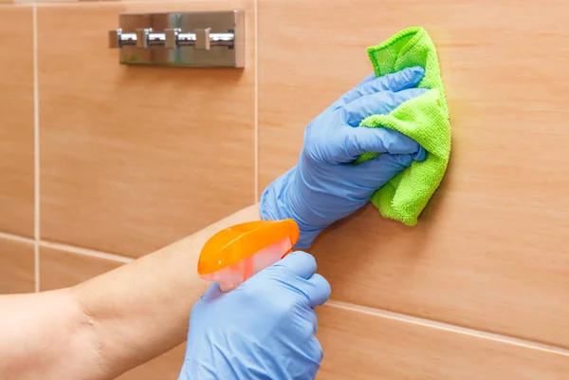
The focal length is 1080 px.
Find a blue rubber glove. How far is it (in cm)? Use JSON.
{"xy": [339, 149], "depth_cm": 97.4}
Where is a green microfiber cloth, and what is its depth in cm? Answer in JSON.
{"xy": [412, 124], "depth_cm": 95.6}
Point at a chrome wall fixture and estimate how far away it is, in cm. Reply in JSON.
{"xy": [181, 39], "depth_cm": 115.9}
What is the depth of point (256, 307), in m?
0.92
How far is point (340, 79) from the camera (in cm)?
106.5
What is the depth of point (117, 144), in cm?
125.7
